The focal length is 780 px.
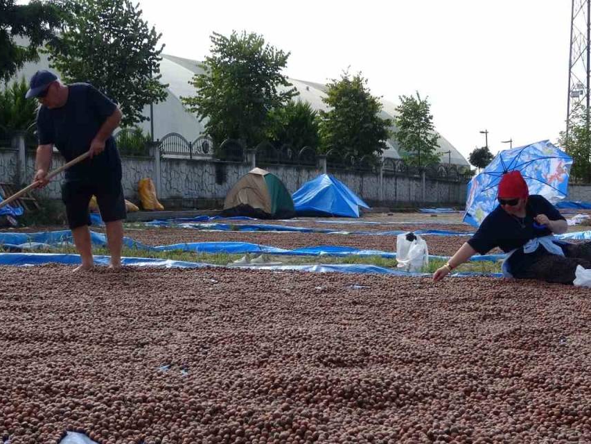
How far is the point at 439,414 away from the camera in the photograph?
211 cm

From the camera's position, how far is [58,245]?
706 cm

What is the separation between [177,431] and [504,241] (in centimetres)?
335

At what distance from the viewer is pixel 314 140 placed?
28.3 metres

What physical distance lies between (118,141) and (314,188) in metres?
4.85

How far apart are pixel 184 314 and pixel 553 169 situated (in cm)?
597

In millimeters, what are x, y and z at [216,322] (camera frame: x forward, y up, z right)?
(3342, -430, -340)

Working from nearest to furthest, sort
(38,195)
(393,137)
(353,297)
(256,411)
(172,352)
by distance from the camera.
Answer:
(256,411), (172,352), (353,297), (38,195), (393,137)

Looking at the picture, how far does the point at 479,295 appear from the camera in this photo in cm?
429

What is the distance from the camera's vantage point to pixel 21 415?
199 centimetres

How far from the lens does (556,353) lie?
9.52 feet

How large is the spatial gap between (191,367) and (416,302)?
68.7 inches

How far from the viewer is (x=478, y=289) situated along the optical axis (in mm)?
4496

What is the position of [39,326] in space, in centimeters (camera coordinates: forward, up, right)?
(317, -43, -105)

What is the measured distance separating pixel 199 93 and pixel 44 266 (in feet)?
58.1

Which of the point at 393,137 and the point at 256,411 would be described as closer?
the point at 256,411

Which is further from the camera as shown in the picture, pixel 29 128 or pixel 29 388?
pixel 29 128

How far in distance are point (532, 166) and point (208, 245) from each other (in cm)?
368

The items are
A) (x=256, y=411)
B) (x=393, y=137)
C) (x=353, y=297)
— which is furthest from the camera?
(x=393, y=137)

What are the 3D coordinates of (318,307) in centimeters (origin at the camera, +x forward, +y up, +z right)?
(381, -42, 11)

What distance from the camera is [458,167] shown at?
39435mm

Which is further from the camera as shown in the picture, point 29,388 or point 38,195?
point 38,195

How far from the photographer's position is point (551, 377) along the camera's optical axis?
2.53 meters
